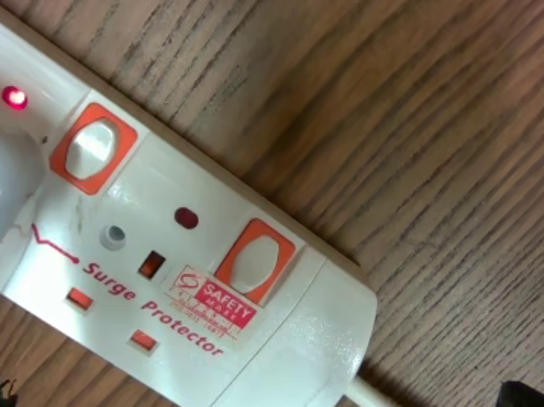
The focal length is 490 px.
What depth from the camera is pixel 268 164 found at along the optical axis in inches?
6.15

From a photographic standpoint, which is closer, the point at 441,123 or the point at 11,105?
the point at 11,105

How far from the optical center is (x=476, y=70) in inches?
5.92

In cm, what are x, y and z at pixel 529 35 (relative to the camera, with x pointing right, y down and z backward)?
(7.6, -4.9, -14.8)

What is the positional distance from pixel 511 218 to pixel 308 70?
82 mm

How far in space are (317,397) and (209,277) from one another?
51 mm

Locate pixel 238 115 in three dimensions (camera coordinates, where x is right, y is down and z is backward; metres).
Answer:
(-0.010, -0.027, -0.152)

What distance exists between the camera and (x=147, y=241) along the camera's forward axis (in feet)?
0.443

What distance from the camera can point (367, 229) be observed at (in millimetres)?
162

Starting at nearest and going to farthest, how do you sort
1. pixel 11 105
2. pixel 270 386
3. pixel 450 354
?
pixel 11 105 → pixel 270 386 → pixel 450 354

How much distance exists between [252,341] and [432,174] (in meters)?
0.077

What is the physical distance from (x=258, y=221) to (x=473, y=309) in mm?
86

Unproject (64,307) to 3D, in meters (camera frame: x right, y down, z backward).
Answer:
(-0.061, 0.031, -0.141)

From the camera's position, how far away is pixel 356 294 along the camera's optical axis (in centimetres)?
14.5

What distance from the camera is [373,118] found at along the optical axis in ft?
0.503

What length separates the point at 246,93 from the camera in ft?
0.495

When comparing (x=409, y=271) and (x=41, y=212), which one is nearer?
(x=41, y=212)

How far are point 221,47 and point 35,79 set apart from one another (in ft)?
0.173

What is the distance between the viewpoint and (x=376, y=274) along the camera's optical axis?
0.166 metres

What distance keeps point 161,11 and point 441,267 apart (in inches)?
4.72

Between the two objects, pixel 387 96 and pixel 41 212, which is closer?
pixel 41 212

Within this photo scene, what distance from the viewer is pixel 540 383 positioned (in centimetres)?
17.8

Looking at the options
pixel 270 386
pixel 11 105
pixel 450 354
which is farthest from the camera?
pixel 450 354
